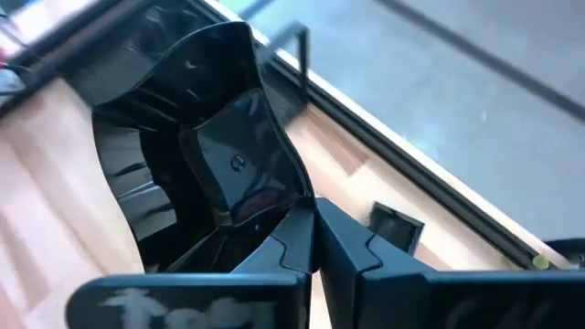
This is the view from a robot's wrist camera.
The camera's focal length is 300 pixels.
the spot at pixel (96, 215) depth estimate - 39 cm
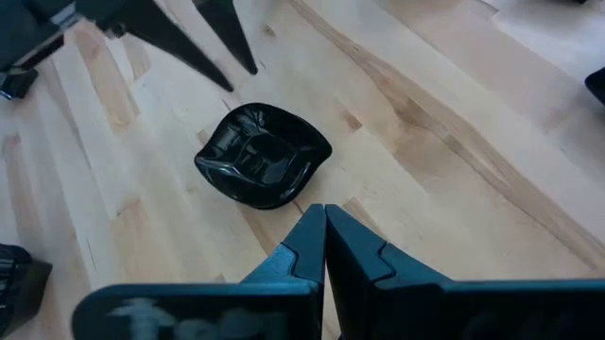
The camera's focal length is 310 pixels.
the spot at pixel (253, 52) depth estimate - 33 cm
